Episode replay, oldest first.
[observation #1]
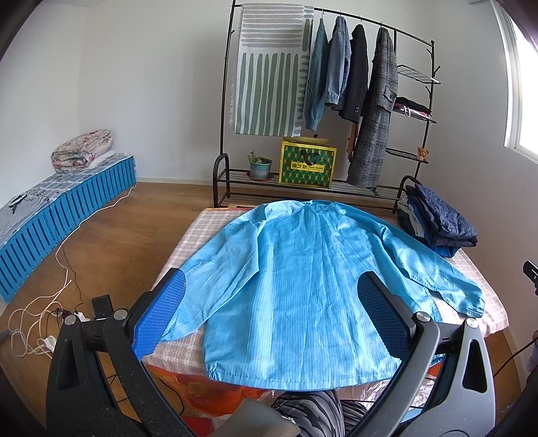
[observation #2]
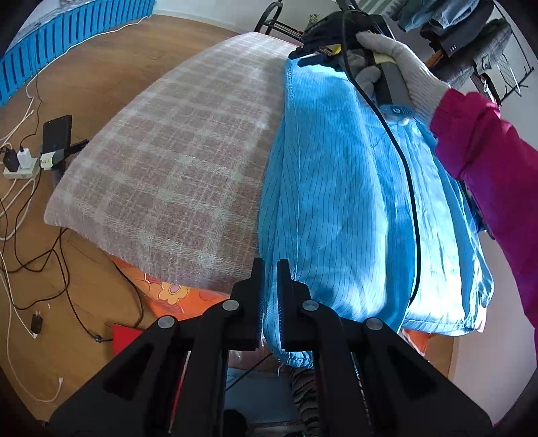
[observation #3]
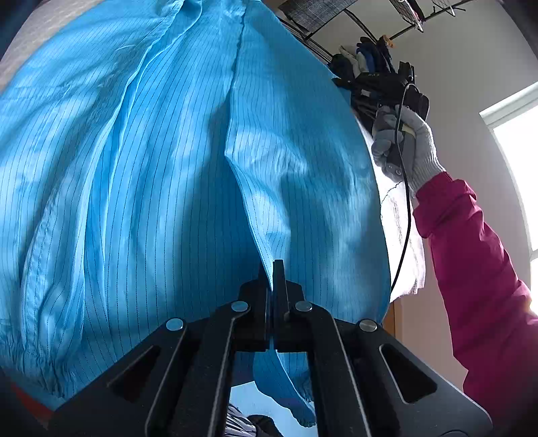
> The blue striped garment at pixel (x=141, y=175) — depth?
10.2 centimetres.
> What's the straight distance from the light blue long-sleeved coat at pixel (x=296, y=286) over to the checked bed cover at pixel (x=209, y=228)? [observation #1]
39.4 centimetres.
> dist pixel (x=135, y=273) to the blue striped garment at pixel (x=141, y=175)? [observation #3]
5.5 centimetres.
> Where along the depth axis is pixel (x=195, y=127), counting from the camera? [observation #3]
13.5 centimetres.
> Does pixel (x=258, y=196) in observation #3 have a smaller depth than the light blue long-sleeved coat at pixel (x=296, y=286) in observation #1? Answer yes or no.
Yes.
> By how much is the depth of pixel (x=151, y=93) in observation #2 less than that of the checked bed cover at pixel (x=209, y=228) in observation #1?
52.7 centimetres.
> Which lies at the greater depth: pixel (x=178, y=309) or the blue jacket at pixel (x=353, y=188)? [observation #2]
Pixel (x=178, y=309).
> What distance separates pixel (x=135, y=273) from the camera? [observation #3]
8.4 centimetres.
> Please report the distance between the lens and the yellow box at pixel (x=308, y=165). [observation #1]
122.4 centimetres.
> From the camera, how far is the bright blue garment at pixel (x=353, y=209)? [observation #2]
18.1 centimetres.
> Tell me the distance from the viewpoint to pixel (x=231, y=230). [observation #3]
12.3 centimetres.
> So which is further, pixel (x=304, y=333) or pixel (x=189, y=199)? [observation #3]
Pixel (x=189, y=199).
